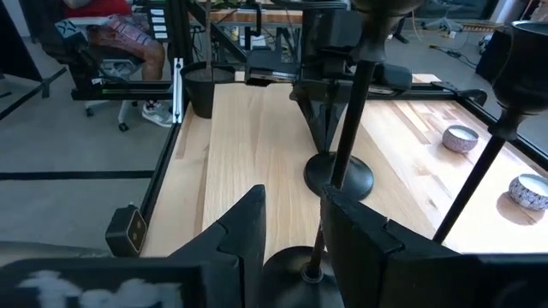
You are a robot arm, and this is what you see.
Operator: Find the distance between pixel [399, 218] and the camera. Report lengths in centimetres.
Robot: 24.3 cm.
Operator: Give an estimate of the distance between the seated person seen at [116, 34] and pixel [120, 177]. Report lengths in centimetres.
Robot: 87.2 cm.
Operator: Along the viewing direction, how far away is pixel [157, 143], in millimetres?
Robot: 1920 mm.
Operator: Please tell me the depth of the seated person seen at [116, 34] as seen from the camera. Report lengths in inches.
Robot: 66.6 in.
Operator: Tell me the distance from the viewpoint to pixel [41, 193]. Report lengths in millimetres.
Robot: 1519 mm.
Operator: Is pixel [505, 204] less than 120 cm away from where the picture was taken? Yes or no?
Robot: Yes.
